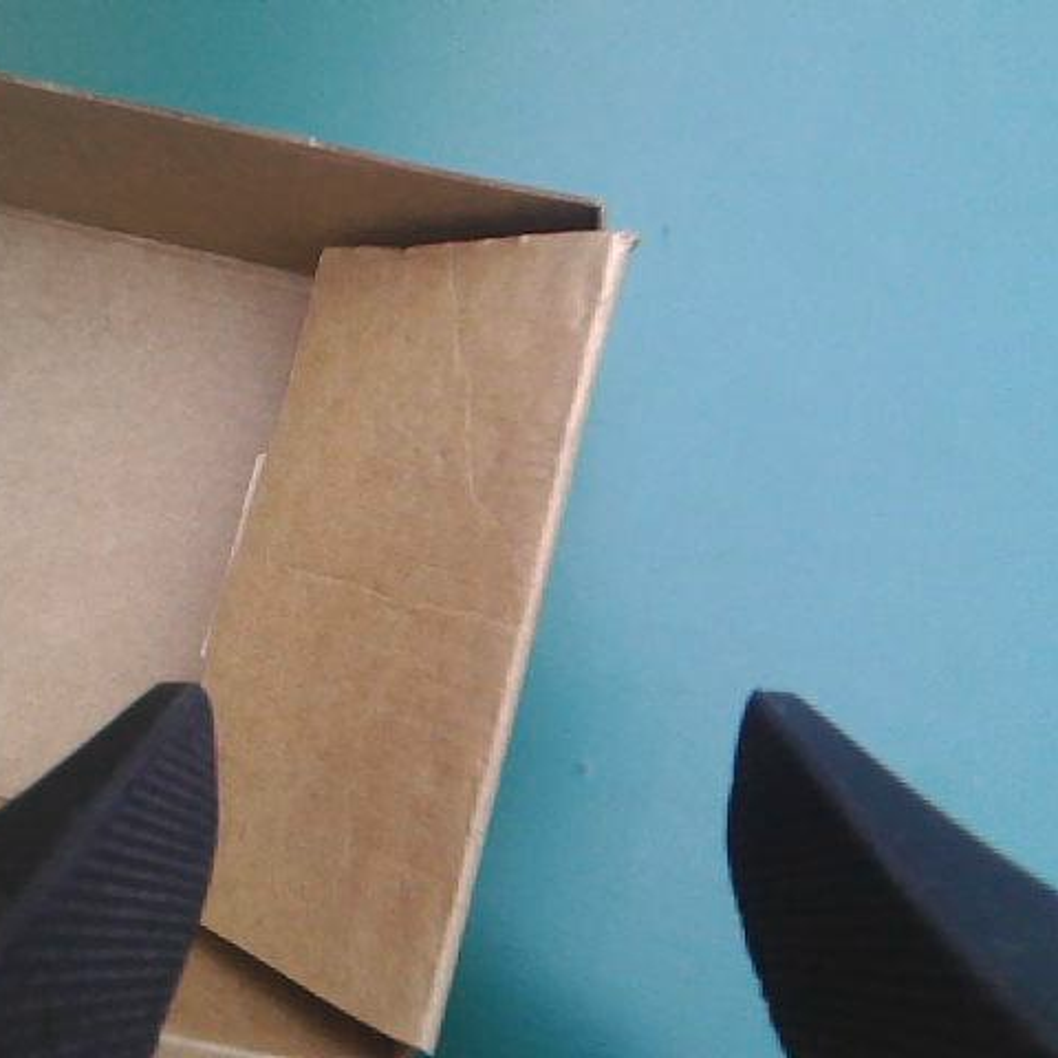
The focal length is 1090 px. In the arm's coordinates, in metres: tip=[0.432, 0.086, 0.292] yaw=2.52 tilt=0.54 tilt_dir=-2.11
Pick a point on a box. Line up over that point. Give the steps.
Box: at (144, 395)
Going straight down, the gripper lands at: (489, 723)
Gap right in the picture ~ -0.112 m
Gap up in the picture ~ 0.093 m
Picture right, in the arm's axes = (cos(yaw), sin(yaw)) = (cos(2.52), sin(2.52)) = (-0.813, 0.582)
Picture up, in the arm's axes = (-sin(yaw), cos(yaw)) = (-0.582, -0.813)
Move = gap right * picture right + gap up * picture up = -0.112 * (-0.813, 0.582) + 0.093 * (-0.582, -0.813) = (0.037, -0.141) m
Target = tip + move = (0.432, 0.086) + (0.037, -0.141) = (0.469, -0.055) m
Distance to move = sqrt(0.037**2 + (-0.141)**2) = 0.146 m
Lined up already (within 0.02 m)? 0.146 >= 0.02, so no
